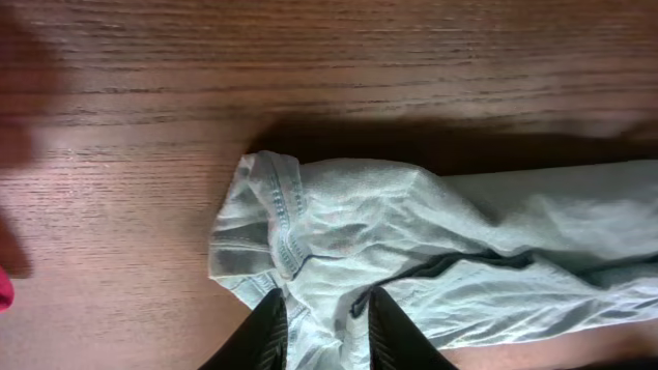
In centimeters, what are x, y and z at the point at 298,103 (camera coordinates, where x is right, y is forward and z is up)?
(-1.1, 12.2, 2.9)

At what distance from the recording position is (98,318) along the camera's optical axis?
0.630 feet

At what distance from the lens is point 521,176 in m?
0.14

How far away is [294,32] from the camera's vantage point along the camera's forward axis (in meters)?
0.11

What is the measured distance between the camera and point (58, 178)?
5.06 inches

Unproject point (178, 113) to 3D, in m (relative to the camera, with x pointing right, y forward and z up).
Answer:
(-0.053, 0.118, 0.025)

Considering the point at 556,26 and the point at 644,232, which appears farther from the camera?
the point at 644,232

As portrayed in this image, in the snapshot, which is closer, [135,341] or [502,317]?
[135,341]

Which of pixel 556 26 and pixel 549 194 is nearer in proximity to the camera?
pixel 556 26

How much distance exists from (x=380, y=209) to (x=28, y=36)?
5.03 inches

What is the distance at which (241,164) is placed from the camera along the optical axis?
0.416ft

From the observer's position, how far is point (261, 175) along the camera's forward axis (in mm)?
114

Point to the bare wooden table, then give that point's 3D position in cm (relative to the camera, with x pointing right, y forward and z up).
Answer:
[308,83], at (-0.7, 11.7, 3.5)

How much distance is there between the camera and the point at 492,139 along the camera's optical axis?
0.14m

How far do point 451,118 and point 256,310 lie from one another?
10.3cm

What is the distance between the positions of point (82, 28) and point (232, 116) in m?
0.05

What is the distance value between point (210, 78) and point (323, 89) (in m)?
0.04

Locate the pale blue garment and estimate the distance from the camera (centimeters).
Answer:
(433, 232), 15.1 centimeters

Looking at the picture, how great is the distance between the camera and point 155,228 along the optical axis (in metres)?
0.15
